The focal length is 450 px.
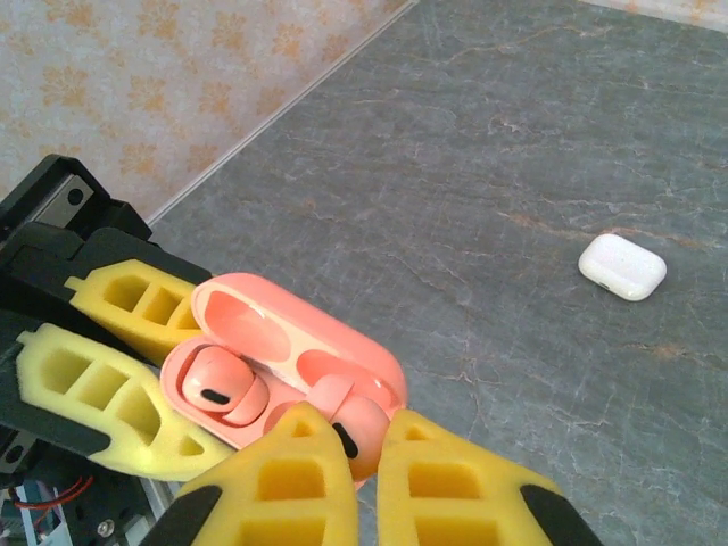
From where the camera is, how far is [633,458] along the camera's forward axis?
11.95 inches

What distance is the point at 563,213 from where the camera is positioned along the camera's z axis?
0.416 m

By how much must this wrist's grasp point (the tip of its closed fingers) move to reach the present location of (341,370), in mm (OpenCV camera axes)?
(-7, -11, 12)

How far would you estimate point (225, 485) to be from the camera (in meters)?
0.064

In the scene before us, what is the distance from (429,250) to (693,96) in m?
0.305

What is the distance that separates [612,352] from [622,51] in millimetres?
360

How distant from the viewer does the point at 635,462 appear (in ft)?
0.993

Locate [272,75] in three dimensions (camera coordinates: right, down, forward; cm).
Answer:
(-15.1, -30.3, 69.3)

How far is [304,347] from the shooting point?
0.107m

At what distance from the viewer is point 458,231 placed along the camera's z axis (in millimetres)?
442

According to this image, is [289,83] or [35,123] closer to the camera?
[35,123]

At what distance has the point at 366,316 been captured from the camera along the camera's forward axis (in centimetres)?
42.6

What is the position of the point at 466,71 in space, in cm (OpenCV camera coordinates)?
(12.5, -25.2, 56.2)

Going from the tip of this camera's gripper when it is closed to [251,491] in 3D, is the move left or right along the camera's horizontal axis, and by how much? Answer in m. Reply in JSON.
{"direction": "left", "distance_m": 0.018}

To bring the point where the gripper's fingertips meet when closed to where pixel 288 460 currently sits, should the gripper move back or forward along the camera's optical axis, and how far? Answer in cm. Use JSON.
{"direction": "back", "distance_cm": 2.2}

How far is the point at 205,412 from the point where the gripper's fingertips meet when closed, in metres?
0.046

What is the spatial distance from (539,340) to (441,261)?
0.117 m

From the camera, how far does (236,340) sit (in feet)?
0.381

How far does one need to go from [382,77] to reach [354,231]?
0.839 ft

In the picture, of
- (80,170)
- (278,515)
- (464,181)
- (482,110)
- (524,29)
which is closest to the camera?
(278,515)

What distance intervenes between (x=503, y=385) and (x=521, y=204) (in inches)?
7.14

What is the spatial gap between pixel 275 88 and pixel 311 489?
727 mm

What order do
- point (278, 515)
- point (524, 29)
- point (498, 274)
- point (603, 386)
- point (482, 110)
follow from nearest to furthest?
point (278, 515), point (603, 386), point (498, 274), point (482, 110), point (524, 29)

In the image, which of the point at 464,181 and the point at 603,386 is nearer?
the point at 603,386

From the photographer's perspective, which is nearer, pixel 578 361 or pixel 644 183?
pixel 578 361

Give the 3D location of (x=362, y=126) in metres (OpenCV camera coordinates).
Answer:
(-0.008, -0.182, 0.568)

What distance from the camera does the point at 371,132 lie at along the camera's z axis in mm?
558
